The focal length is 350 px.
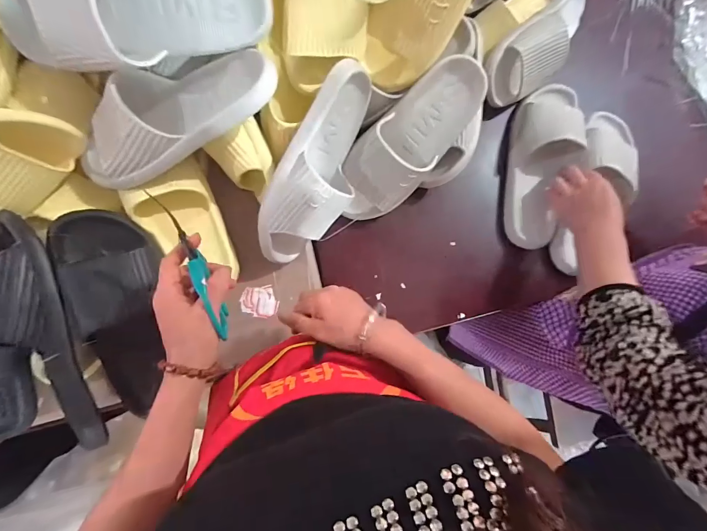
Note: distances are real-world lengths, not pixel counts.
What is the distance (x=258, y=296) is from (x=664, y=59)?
0.859 m

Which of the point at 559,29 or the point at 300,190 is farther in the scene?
the point at 559,29

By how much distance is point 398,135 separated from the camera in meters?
0.490

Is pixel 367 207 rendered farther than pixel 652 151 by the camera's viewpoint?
No

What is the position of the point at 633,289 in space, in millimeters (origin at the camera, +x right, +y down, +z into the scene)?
(325, 27, 401)

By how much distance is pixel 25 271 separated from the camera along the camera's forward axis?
14.49 inches

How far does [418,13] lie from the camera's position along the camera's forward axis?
417 mm

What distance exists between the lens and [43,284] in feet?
1.233

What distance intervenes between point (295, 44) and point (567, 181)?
1.441 feet

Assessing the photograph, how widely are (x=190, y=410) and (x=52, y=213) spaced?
314mm

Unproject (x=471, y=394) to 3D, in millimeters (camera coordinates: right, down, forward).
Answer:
(118, 129, 346)

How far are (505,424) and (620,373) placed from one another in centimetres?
15.1

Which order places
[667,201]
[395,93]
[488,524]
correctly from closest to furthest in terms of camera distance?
[488,524], [395,93], [667,201]

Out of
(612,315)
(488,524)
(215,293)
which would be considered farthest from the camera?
(612,315)

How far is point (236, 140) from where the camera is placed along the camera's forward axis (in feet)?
1.413

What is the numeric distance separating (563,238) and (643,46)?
0.426m

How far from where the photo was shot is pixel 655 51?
651mm

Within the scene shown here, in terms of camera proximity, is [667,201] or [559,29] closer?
[559,29]

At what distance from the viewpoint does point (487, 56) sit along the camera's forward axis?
1.739 feet

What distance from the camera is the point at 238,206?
1.881 feet

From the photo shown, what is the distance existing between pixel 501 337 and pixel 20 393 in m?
0.734

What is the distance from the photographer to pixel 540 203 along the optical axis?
1.923 ft

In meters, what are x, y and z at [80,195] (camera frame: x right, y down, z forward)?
(-0.355, -0.091, 0.449)
